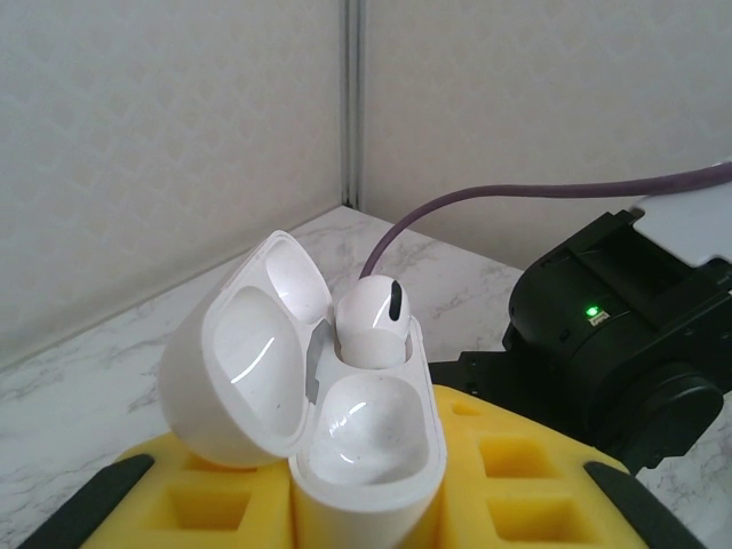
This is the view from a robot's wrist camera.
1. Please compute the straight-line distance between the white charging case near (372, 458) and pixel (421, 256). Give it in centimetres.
I get 71.4 centimetres.
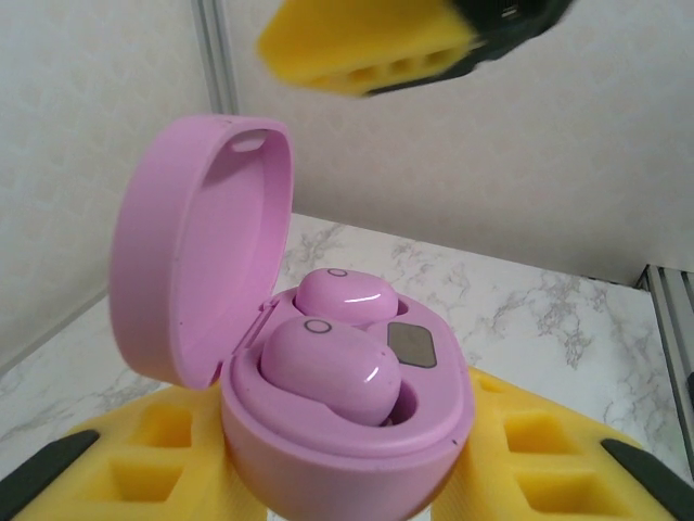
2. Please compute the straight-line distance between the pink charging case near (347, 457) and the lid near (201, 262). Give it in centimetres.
I get 4.0 centimetres.
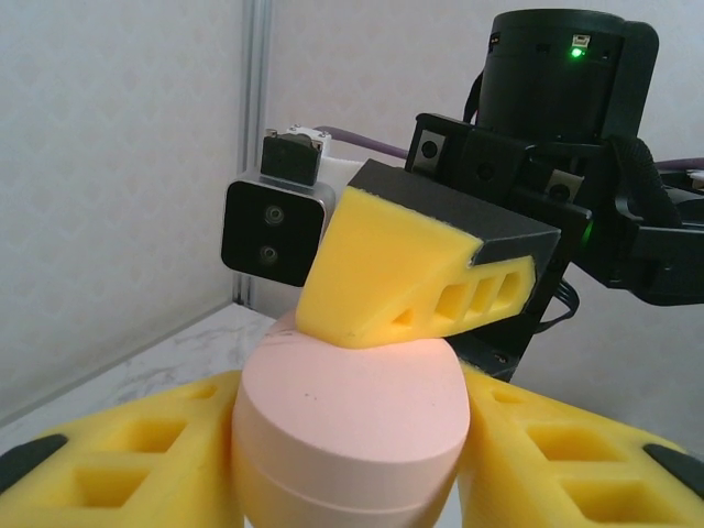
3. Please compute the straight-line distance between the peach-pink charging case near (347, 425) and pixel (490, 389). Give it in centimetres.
I get 3.1 centimetres.
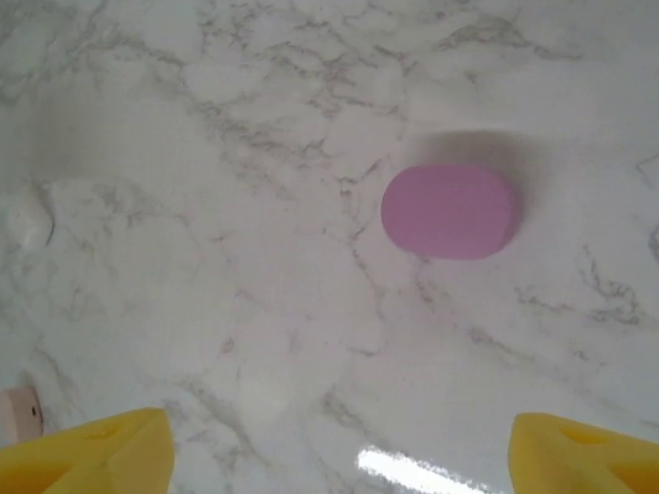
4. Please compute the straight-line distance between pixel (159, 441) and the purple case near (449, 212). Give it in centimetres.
I get 15.1 centimetres.
